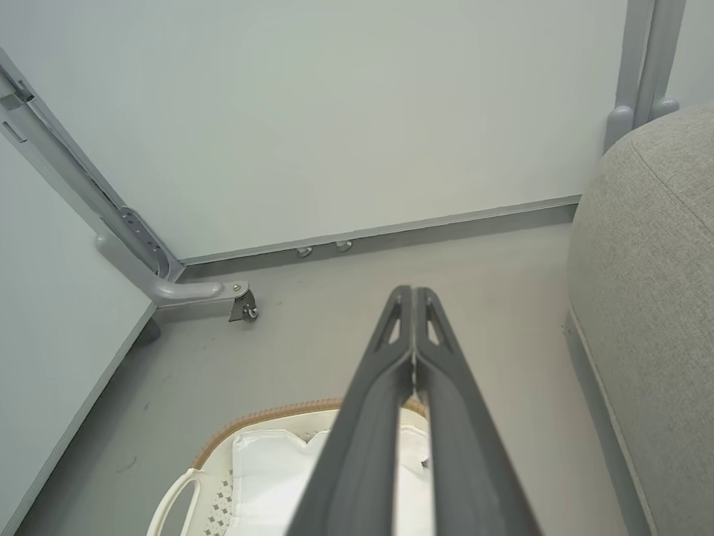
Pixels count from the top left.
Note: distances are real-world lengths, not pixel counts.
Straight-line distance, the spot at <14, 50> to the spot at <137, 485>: 72.3 cm.
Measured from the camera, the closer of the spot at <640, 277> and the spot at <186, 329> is the spot at <640, 277>.
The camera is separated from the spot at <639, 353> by 26.0 cm.
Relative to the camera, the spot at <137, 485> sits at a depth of 60.6 cm.
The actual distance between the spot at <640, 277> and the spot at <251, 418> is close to 42.3 cm.
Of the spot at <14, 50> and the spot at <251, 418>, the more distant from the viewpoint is the spot at <14, 50>.
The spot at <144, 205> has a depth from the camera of 81.1 cm.
